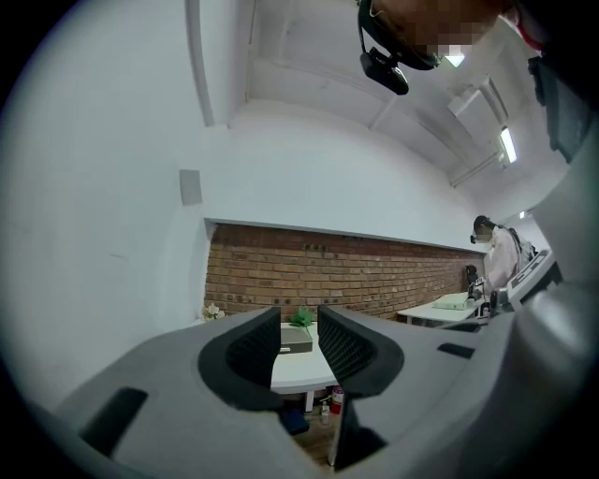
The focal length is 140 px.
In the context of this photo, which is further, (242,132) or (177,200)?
(242,132)

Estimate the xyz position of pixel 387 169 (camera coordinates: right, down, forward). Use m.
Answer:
(1.044, -0.823, 1.421)

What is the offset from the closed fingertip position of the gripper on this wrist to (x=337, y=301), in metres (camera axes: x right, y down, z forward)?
(0.282, 0.439, 0.915)

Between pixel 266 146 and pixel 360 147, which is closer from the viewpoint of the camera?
pixel 266 146

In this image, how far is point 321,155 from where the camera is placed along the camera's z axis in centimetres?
120.6

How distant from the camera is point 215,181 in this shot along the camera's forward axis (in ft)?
2.96

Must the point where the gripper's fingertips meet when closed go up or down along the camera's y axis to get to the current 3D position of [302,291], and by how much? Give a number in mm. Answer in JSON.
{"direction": "down", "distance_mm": 333}

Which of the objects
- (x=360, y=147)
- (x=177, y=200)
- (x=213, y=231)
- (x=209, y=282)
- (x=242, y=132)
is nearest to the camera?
(x=177, y=200)

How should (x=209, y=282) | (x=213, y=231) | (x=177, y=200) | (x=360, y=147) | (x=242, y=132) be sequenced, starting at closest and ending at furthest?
(x=177, y=200), (x=209, y=282), (x=213, y=231), (x=242, y=132), (x=360, y=147)

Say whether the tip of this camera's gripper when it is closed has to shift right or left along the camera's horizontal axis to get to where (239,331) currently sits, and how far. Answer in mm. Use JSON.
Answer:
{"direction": "left", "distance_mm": 42}

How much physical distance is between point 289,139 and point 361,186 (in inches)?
32.13

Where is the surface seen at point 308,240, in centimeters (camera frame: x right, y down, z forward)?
(6.5, 1.7, 111.7)

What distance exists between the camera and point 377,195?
1236 mm

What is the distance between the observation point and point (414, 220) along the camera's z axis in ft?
4.26

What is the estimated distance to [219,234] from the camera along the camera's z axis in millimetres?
970

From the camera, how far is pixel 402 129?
1.59 meters

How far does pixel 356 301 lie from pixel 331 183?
1.01 meters

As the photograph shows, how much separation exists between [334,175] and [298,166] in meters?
0.33

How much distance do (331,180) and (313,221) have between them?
17.43 inches

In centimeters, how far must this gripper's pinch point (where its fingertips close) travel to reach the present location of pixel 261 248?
95.3

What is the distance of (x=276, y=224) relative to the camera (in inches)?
37.04

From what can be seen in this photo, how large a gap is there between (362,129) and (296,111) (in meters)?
0.95

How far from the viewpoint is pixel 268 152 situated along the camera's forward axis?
3.539 ft

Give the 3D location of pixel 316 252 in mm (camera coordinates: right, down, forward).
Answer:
(132, 107, 1106)

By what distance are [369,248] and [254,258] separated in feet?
3.31

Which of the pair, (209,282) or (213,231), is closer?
(209,282)

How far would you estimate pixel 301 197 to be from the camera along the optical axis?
1027 mm
